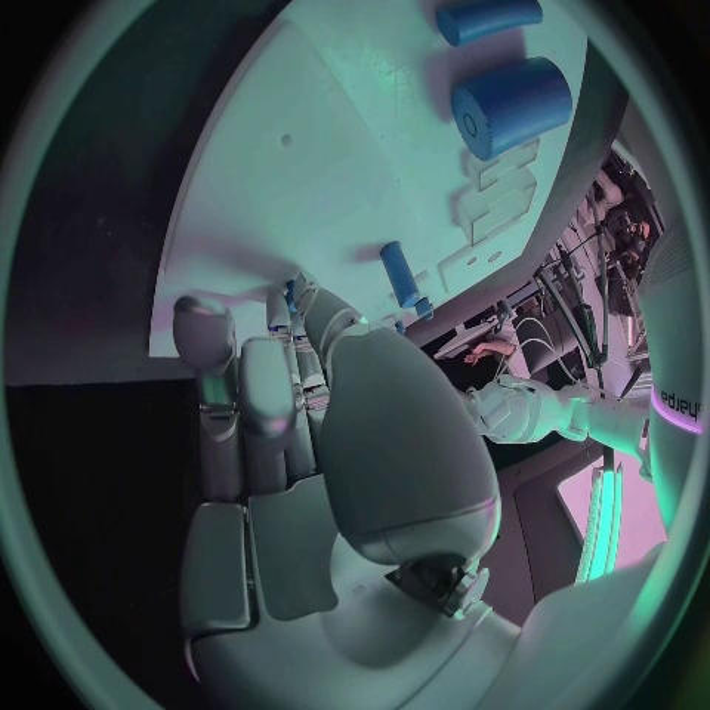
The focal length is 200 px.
**Question:** Of pixel [392, 227] and pixel [400, 142], is the latter farther from the camera? (yes/no)
**Answer:** no

**Question:** Depth of pixel [509, 497] from the viewer?
**Answer:** Pixel [509, 497] sits about 1752 millimetres away.

**Question:** What's the camera depth reading for pixel [185, 284]?
**Answer:** 89 millimetres, roughly.

**Question:** Say how far pixel [185, 284] is from pixel [175, 278].
**Answer:** Looks like 8 millimetres.

**Question:** How much distance separates the camera from pixel [337, 185]?
**Answer:** About 88 millimetres from the camera.

**Question:** What distance is pixel [175, 278] from the camera at?
**Answer:** It's roughly 81 millimetres from the lens.

**Question:** How far is pixel [295, 161] from me, looking through this camera?
**Answer:** About 69 millimetres.

**Question:** How far is pixel [509, 497] from pixel [392, 227]?
**Answer:** Just about 2951 millimetres.

